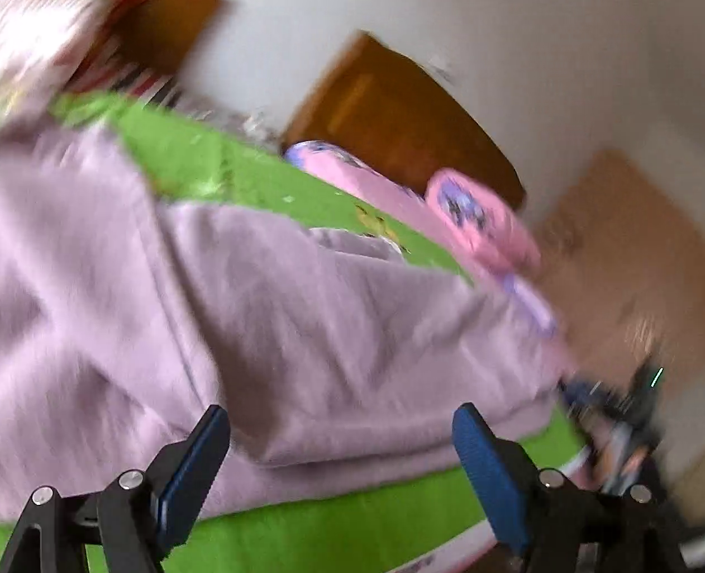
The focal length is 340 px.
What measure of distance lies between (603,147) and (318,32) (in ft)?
8.912

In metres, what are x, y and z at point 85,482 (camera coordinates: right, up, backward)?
(-0.102, -0.072, -0.086)

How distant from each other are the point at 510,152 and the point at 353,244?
2333 mm

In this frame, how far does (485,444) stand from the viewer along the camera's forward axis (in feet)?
0.276

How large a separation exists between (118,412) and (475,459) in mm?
141

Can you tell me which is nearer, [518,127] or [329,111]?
[329,111]

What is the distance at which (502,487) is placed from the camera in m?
0.069

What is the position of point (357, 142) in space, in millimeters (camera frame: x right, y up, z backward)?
(30, 713, -1609)

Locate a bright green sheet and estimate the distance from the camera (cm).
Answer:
[289, 557], 11.4 cm

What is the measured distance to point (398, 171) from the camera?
1804 millimetres

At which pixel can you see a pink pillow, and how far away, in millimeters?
(479, 222), 1636 millimeters

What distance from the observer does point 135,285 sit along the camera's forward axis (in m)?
0.146

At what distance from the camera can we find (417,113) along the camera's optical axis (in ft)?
5.394

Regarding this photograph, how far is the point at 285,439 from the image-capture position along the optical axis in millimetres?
152

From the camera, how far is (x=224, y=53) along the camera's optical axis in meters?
1.206

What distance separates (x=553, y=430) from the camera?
1.444ft

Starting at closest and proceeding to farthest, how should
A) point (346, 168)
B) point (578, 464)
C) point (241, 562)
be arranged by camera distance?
point (241, 562) < point (578, 464) < point (346, 168)

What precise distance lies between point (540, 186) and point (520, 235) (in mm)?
1194

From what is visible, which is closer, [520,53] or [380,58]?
[380,58]
